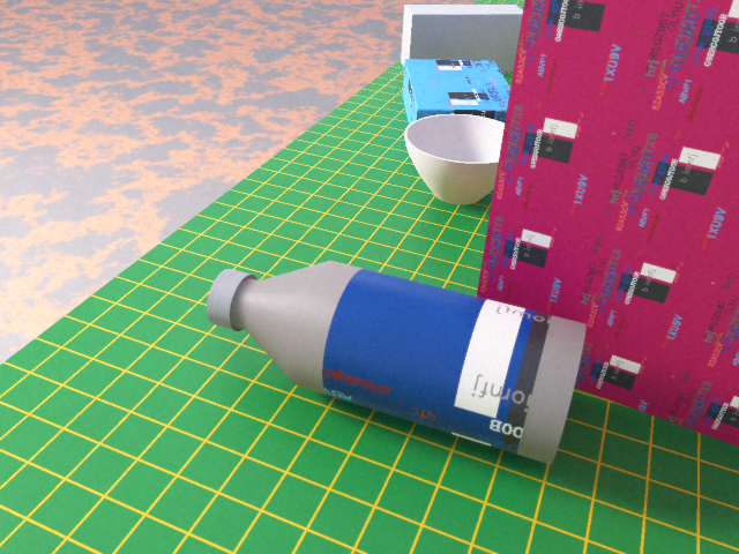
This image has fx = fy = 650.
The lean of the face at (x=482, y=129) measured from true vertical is 20°.
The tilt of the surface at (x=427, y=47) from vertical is 0°.
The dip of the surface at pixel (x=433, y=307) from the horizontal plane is 8°.
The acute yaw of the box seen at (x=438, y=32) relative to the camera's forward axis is 80°.
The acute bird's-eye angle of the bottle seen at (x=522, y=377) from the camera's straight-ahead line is 70°.
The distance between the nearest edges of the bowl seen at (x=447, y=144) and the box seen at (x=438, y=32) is 24 cm.
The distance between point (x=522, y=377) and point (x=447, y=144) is 29 cm.
